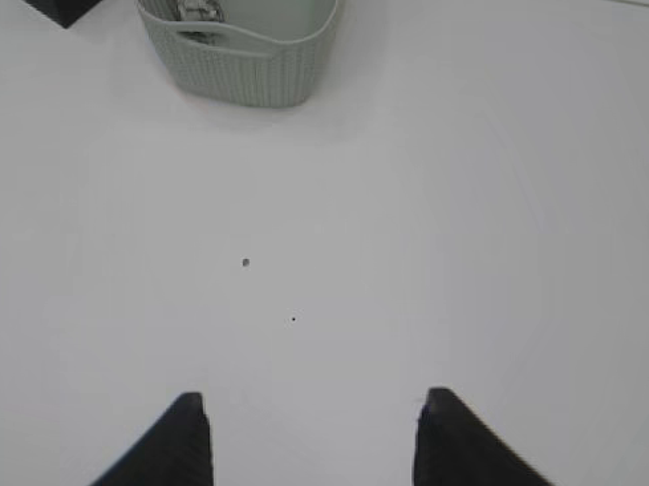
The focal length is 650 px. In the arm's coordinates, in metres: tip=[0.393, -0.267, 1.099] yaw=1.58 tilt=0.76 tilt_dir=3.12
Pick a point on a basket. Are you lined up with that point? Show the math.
Basket: at (240, 59)
Spot straight below the gripper: (286, 473)
Error right in the image ~ -0.035 m
Error up in the image ~ 0.290 m
Image right, in the arm's axes = (cos(yaw), sin(yaw)) = (cos(1.58), sin(1.58)) = (-0.009, 1.000)
Image up, in the arm's axes = (-sin(yaw), cos(yaw)) = (-1.000, -0.009)
Move = error right * image right + error up * image up = -0.035 * (-0.009, 1.000) + 0.290 * (-1.000, -0.009) = (-0.290, -0.038) m
Goal = tip + move = (0.393, -0.267) + (-0.290, -0.038) = (0.103, -0.305) m
Distance to move = sqrt((-0.290)**2 + (-0.038)**2) = 0.292 m
Lined up (within 0.02 m)? 0.292 >= 0.02, so no
